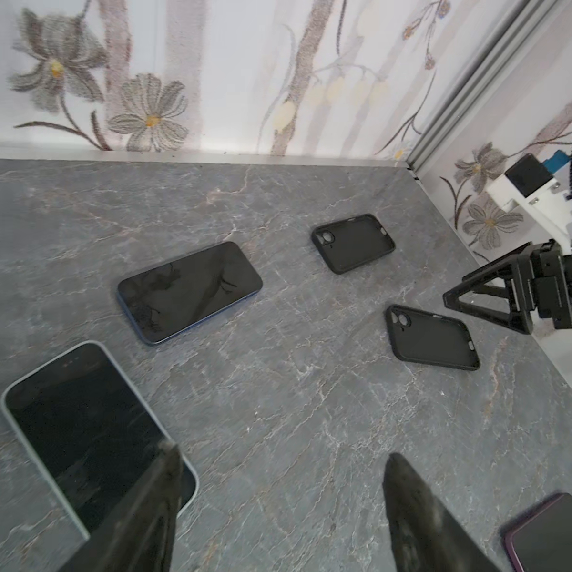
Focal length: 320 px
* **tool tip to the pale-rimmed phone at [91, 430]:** 21.4 cm
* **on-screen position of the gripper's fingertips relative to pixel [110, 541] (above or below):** Above
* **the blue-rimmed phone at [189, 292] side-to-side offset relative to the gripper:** Left 9.4 cm
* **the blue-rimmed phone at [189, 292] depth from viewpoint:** 33.5 cm
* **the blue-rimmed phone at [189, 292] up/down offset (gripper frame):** Down 7.2 cm
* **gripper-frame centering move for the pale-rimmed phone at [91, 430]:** Left 14.3 cm; down 11.5 cm
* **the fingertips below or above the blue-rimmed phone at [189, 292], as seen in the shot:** Below
